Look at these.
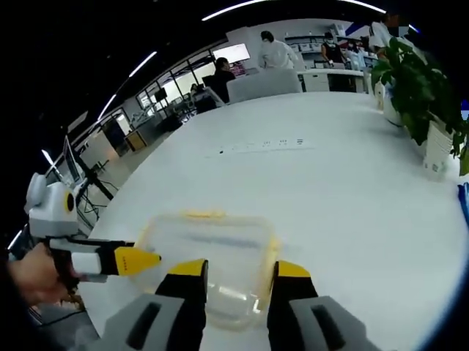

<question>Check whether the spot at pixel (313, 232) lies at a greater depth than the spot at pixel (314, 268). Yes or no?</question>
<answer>yes</answer>
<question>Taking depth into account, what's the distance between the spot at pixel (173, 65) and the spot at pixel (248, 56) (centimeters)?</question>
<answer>390.5</answer>
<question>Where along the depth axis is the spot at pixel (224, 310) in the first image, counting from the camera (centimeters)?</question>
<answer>13.7</answer>
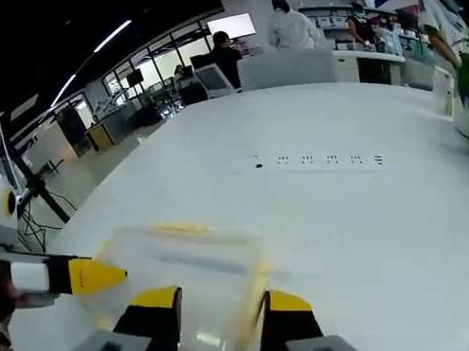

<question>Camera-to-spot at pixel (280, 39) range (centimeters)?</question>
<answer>167.0</answer>
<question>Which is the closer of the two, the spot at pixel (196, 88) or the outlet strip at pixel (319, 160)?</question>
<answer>outlet strip at pixel (319, 160)</answer>
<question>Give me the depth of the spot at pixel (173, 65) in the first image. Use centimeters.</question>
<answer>399.0</answer>
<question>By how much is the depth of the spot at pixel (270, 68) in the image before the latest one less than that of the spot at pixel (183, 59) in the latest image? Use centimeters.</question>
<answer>321.9</answer>
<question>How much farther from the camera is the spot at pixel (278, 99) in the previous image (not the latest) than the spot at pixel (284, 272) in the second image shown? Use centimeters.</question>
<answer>50.3</answer>
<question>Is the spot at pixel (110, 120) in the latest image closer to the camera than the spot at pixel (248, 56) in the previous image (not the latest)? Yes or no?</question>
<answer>no</answer>
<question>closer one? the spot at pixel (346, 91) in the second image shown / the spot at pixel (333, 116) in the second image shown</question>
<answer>spot at pixel (333, 116) in the second image shown</answer>
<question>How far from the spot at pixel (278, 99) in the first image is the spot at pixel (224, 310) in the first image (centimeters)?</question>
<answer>84.8</answer>
